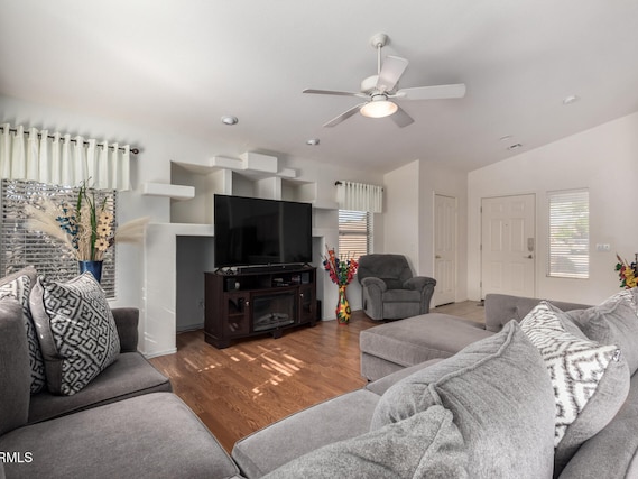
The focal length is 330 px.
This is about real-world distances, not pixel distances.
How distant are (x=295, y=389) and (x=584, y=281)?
4909 millimetres

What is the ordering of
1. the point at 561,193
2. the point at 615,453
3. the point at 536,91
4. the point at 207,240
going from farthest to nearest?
the point at 561,193
the point at 207,240
the point at 536,91
the point at 615,453

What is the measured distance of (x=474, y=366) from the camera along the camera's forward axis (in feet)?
2.32

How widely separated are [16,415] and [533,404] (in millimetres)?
1594

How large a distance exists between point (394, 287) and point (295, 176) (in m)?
2.18

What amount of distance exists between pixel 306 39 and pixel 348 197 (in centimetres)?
290

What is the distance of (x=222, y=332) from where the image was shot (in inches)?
138

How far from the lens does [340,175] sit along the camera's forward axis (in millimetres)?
5197

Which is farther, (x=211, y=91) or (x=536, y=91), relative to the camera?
(x=536, y=91)

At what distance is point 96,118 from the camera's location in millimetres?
3081

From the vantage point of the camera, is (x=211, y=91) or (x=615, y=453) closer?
(x=615, y=453)

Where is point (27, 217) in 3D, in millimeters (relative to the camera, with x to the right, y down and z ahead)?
(-2464, -189, 2733)

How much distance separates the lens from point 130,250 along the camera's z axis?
3256 mm

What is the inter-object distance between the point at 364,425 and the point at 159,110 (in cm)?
318

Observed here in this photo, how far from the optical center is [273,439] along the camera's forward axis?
1104 millimetres

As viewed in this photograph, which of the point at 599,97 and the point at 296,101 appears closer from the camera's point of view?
the point at 296,101

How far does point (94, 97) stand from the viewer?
2779 millimetres

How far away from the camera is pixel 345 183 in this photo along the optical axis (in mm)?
5093

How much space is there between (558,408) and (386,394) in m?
0.41

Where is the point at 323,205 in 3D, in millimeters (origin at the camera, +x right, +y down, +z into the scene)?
(59, -486, 4784)

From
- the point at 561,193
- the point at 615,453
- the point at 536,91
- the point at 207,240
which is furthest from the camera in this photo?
the point at 561,193

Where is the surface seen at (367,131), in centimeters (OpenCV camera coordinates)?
(59, -133, 410)

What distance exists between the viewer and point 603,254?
4.91 m
